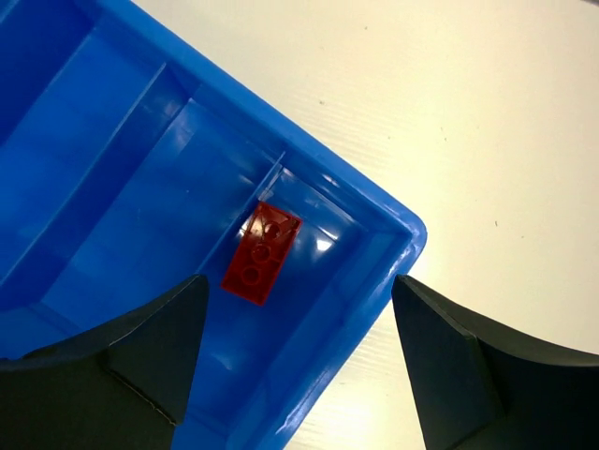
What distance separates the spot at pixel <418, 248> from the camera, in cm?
about 19 centimetres
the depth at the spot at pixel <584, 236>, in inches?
about 11 inches
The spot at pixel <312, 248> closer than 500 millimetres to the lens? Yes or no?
yes
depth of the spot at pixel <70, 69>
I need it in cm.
about 25 centimetres
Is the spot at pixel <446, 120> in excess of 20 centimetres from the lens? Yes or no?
yes
